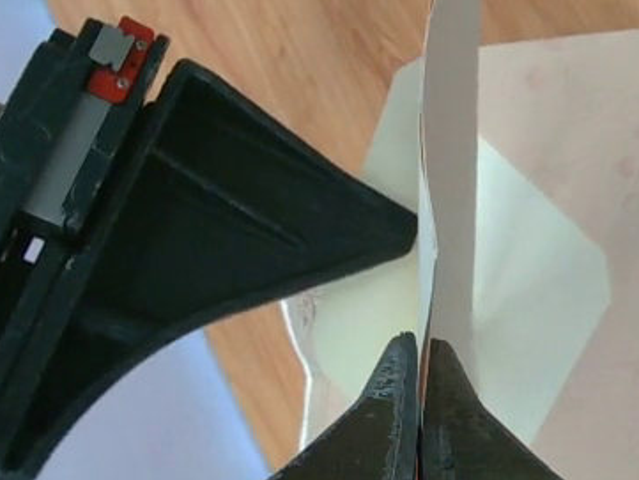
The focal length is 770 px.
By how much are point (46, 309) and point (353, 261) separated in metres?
0.08

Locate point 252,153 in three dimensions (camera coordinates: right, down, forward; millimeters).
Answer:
(-16, -22, 202)

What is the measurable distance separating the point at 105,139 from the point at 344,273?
0.229 feet

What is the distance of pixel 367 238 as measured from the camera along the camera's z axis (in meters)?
0.21

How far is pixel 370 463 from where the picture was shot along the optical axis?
3.35 inches

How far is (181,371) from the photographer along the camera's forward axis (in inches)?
28.32

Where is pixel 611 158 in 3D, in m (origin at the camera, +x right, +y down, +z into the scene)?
(0.147, -0.041, 0.369)

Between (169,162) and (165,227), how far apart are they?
16 millimetres

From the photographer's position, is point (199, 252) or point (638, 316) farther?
point (638, 316)

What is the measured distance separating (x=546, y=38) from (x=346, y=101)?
16.3 centimetres

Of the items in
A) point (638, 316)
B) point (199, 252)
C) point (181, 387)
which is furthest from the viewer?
point (181, 387)

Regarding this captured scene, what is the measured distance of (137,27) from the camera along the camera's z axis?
17.8cm

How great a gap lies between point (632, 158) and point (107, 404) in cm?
48.9

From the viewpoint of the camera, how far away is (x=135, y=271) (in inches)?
7.30

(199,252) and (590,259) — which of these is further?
(590,259)

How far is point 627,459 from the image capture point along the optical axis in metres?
0.39

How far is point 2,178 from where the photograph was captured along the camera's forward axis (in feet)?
0.52

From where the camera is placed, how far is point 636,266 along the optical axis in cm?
37.0

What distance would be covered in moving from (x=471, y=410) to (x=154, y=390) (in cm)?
63.0

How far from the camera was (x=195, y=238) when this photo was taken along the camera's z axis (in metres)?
0.19

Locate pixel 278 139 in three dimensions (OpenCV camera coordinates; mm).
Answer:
(-10, -26, 202)

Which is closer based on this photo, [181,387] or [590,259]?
[590,259]

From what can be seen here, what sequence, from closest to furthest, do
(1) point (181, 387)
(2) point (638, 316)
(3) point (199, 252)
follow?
(3) point (199, 252)
(2) point (638, 316)
(1) point (181, 387)
